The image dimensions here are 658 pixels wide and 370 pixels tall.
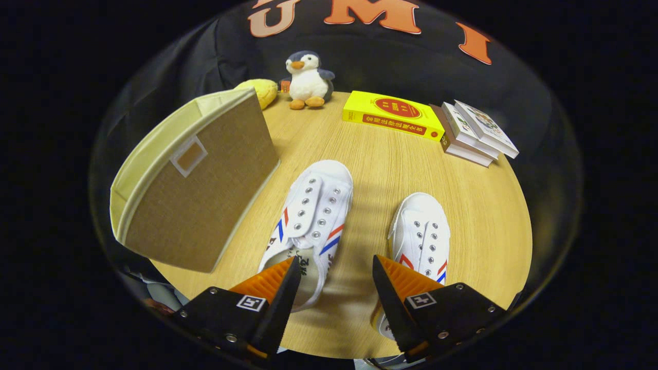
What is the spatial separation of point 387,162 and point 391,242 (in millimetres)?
182

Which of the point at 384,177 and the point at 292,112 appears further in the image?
the point at 292,112

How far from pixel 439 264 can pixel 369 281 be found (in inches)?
3.61

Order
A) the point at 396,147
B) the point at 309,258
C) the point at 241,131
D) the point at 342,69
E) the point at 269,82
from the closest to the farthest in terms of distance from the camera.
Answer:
the point at 309,258 < the point at 241,131 < the point at 396,147 < the point at 269,82 < the point at 342,69

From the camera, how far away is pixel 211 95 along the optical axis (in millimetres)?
176

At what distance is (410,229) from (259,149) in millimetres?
245

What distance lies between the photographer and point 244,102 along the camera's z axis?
0.161m

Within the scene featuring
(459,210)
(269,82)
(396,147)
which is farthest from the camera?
(269,82)

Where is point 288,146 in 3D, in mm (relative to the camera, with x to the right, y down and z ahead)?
(-99, -110, 339)

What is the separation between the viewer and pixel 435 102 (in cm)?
47.2

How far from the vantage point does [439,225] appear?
0.579ft

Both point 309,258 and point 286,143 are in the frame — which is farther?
point 286,143

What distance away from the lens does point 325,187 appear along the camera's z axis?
0.205 m

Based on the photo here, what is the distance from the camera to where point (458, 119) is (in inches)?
12.59

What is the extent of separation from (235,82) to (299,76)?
642mm

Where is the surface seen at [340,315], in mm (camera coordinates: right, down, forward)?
(8, 179, 156)

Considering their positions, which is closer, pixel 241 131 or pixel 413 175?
pixel 241 131

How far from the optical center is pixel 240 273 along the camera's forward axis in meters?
0.187

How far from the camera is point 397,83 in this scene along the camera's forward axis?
0.477m

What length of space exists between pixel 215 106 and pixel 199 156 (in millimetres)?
151

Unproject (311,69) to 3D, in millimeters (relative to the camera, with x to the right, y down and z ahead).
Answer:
(-63, -383, 339)

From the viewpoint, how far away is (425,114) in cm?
36.5

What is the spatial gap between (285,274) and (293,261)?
22 millimetres
